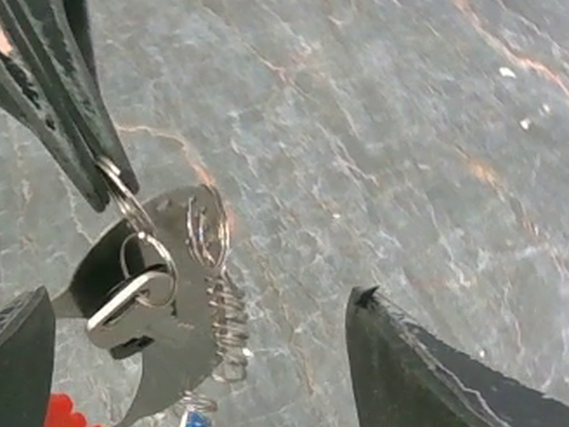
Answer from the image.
Question: Need depth of the spot at x=285, y=195 from the camera. No need to be exact.
Answer: 0.47m

Question: Need depth of the spot at x=474, y=56 from the camera. No need to be exact.
Answer: 0.56m

Question: Need depth of the spot at x=353, y=51 from the camera. No need to be exact.
Answer: 0.55m

Question: Need depth of the spot at x=245, y=217 from the camera. No need to be exact.
Answer: 0.46m

Question: Need depth of the spot at x=42, y=351 from the camera. No need to be exact.
Answer: 0.13m

